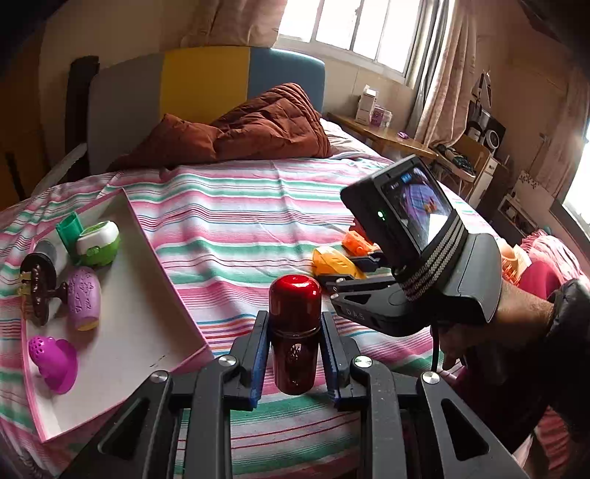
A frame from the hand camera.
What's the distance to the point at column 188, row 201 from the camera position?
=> 11.9 inches
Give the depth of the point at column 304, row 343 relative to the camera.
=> 3.9 inches
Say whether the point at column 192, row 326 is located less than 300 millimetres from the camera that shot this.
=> yes
